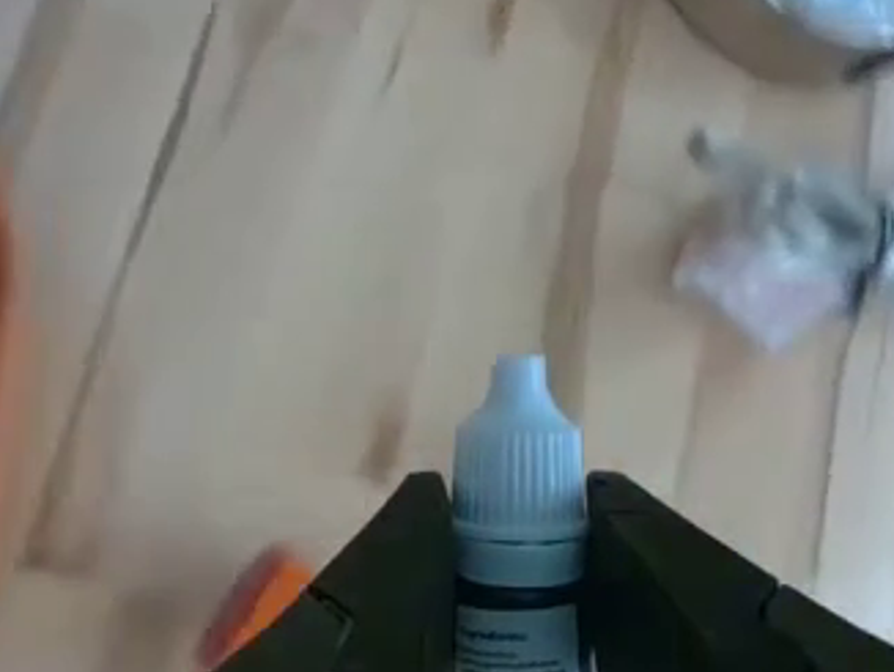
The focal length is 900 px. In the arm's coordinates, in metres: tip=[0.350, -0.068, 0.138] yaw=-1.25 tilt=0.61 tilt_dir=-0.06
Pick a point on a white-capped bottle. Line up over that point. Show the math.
White-capped bottle: at (514, 602)
Going straight down, the gripper lands at: (535, 524)
Error right in the picture ≈ -0.007 m
Error up in the picture ≈ -0.008 m
Picture right, in the arm's axes = (cos(yaw), sin(yaw)) = (cos(-1.25), sin(-1.25)) = (0.315, -0.949)
Picture up, in the arm's axes = (-sin(yaw), cos(yaw)) = (0.949, 0.315)
Move = error right · picture right + error up · picture up = -0.007 · (0.315, -0.949) + (-0.008) · (0.949, 0.315) = (-0.010, 0.004) m
Target = tip + move = (0.350, -0.068) + (-0.010, 0.004) = (0.340, -0.064) m
Length of the move = √((-0.010)² + 0.004²) = 0.011 m
Already lined up (within 0.02 m)? 0.011 < 0.02, so yes
